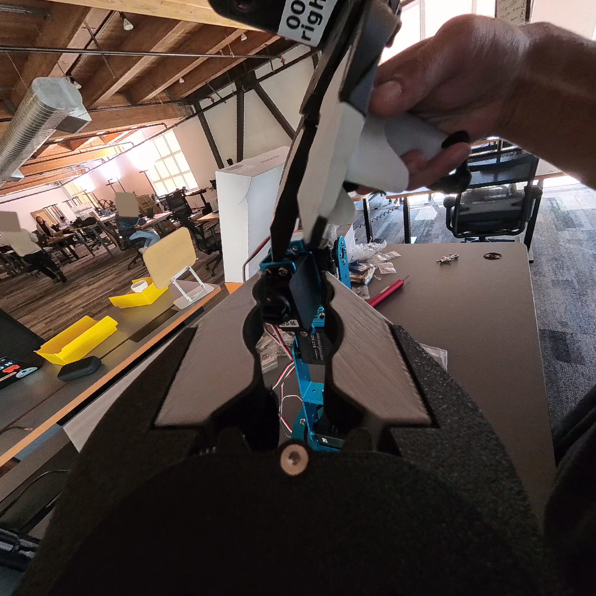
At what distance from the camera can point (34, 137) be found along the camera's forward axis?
388.0 centimetres

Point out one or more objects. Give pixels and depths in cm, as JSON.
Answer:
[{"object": "upright blue servo assembly", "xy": [306, 370], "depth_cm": 25.5}]

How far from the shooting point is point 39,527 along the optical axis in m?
0.362

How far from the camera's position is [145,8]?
91.99 inches

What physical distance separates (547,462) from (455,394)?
13.28 inches

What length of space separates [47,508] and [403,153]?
655 mm

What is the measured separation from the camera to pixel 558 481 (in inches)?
9.37

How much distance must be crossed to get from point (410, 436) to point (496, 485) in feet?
0.056

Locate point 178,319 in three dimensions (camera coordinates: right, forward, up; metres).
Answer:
(-0.632, 1.328, -0.116)

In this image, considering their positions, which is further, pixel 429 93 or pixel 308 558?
pixel 429 93

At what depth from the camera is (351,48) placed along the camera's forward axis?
4.62 inches

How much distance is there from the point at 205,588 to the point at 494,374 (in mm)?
449

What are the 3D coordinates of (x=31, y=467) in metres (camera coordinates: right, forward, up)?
(-0.483, 0.453, -0.307)

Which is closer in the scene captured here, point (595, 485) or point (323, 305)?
point (323, 305)

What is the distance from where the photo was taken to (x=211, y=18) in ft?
9.338

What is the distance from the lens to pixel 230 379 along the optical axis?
2.87 inches

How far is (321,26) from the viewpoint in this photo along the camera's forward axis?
0.542 feet

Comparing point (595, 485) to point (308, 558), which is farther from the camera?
point (595, 485)
